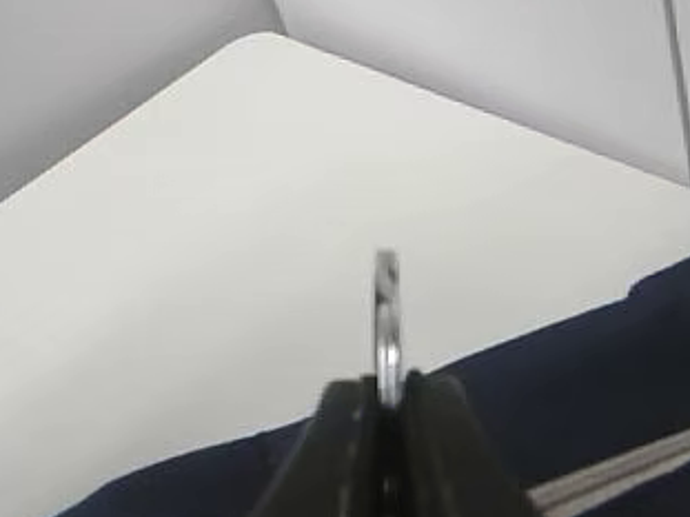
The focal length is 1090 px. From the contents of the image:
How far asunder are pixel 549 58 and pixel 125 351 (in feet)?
0.917

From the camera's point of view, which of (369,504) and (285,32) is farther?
(285,32)

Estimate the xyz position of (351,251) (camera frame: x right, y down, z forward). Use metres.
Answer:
(0.004, -0.004, 0.601)

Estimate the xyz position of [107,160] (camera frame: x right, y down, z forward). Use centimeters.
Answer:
(-16.6, -6.9, 77.3)

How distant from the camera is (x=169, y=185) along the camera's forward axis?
0.721m

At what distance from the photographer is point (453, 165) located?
0.627m

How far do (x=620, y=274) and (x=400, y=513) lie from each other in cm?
43.5

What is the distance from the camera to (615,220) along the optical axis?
544 mm

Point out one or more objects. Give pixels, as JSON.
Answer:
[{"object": "thin ring", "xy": [389, 325]}]

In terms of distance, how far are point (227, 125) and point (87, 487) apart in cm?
29.7

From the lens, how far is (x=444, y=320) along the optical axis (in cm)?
53.6

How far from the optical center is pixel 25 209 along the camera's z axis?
29.97 inches

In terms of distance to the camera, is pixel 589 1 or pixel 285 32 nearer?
pixel 589 1

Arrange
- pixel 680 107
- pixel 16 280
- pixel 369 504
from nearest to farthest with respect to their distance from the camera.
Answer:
1. pixel 369 504
2. pixel 680 107
3. pixel 16 280

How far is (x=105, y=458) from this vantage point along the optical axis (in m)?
0.549

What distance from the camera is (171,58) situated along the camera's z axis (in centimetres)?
84.1

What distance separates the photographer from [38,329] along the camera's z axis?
650 millimetres

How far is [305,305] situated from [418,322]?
7.1 centimetres
